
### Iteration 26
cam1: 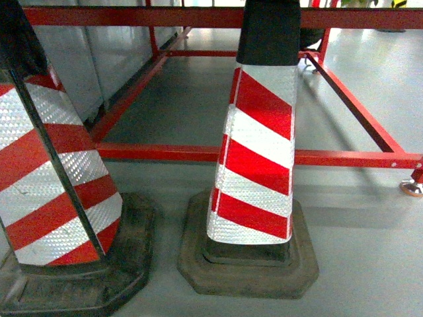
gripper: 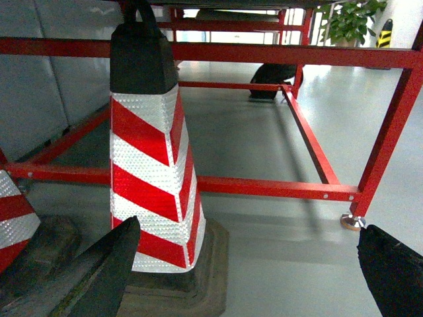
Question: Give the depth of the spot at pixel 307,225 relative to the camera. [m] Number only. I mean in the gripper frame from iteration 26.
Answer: 0.907

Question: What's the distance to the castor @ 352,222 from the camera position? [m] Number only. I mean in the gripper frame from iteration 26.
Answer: 0.892


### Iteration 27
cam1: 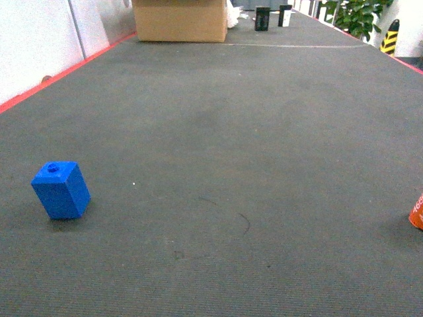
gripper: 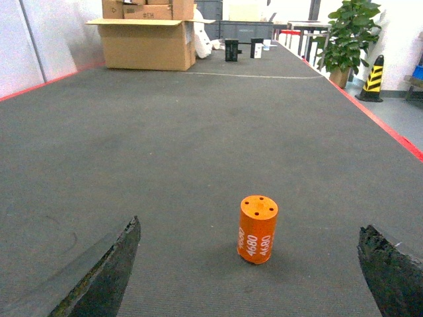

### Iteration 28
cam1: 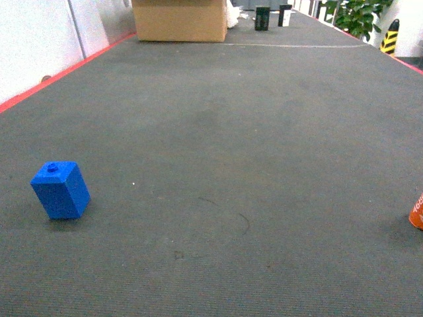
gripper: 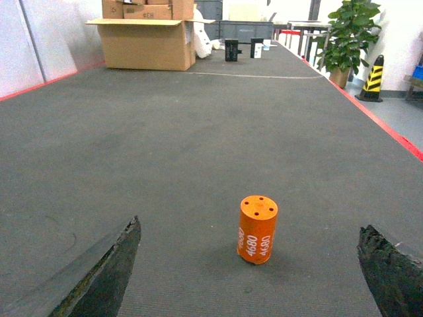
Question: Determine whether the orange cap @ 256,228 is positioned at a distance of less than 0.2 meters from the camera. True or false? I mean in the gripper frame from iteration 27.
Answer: False

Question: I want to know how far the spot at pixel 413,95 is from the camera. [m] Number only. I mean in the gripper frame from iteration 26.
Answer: 0.661

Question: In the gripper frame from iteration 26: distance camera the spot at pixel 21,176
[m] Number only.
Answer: 0.916

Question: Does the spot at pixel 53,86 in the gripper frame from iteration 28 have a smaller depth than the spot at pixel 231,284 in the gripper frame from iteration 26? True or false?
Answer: False

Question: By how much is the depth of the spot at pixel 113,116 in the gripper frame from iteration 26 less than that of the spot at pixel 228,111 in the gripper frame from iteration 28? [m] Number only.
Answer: 0.393

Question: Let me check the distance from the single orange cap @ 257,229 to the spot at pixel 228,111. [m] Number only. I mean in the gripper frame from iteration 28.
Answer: 0.614

